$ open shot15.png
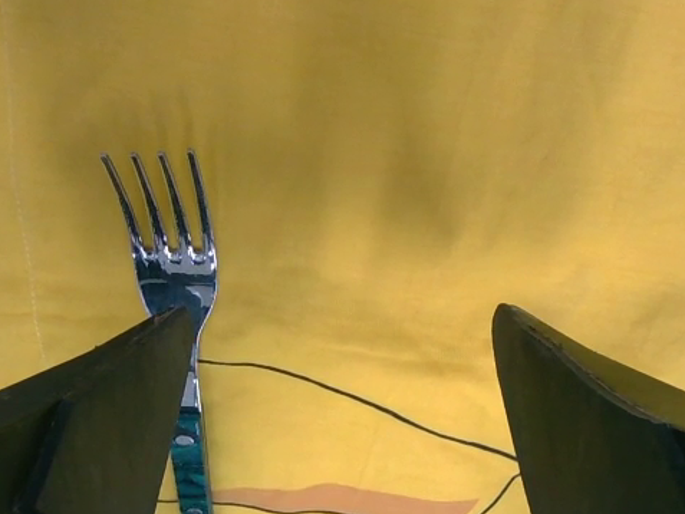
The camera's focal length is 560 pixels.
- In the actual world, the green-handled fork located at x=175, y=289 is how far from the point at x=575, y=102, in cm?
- 12.3 cm
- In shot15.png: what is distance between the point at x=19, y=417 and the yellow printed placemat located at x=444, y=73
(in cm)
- 11.5 cm
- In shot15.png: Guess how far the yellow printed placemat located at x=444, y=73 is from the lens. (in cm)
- 13.8 cm
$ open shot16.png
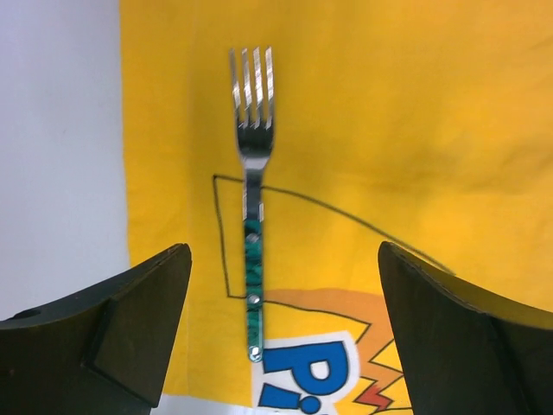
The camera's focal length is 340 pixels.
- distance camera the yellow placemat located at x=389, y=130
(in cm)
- 20.0 cm
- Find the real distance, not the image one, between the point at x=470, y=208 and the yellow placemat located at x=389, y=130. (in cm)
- 7.2 cm
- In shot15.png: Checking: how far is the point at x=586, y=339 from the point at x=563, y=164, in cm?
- 6.9 cm
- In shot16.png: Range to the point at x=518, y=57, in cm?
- 18.3 cm
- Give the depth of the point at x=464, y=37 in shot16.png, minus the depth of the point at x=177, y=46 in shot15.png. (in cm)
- 5.2 cm
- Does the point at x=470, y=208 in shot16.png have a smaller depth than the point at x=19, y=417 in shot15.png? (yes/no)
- No
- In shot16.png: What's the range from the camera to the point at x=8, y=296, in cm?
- 26.3 cm
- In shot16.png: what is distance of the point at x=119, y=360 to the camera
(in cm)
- 8.7 cm
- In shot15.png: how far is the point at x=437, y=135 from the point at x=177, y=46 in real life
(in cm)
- 6.8 cm
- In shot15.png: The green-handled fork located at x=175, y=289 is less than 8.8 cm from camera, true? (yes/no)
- No
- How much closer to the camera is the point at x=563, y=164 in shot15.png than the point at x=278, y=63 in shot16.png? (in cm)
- 3.9 cm
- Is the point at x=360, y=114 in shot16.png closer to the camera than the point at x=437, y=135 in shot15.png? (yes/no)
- No
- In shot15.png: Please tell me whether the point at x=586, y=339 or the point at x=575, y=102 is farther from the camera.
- The point at x=586, y=339
